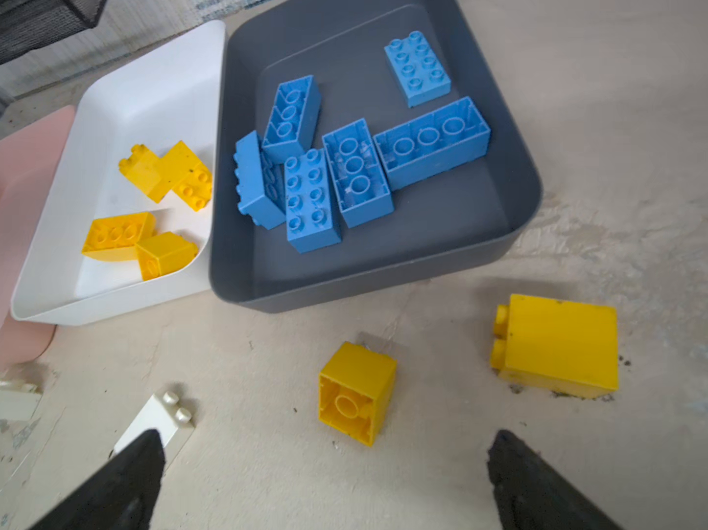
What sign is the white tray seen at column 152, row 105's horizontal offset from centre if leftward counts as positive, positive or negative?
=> Positive.
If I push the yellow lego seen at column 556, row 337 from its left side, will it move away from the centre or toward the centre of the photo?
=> Away from the centre.
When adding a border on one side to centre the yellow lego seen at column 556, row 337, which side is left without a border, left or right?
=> Left.
